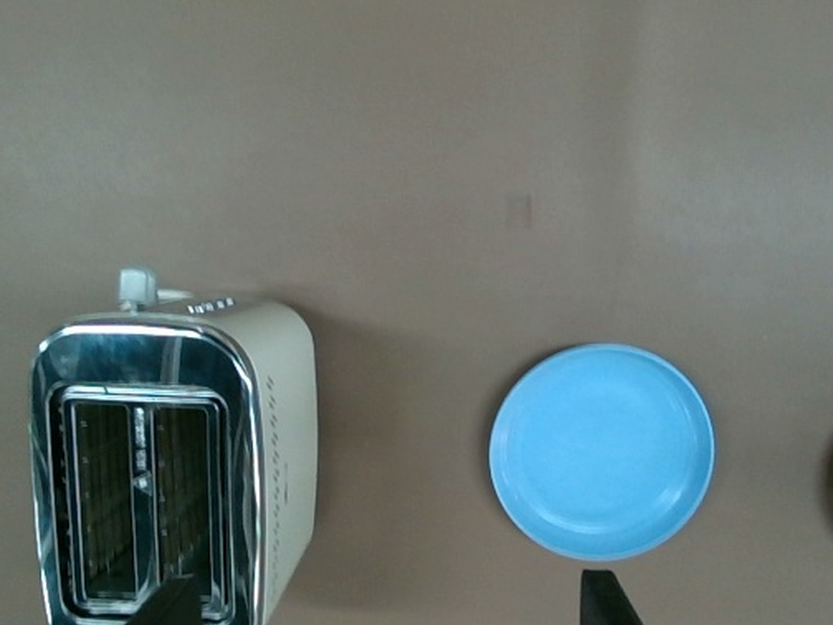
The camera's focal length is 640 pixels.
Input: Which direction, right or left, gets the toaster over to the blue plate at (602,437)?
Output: right
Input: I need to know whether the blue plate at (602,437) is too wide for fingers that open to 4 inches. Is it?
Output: yes
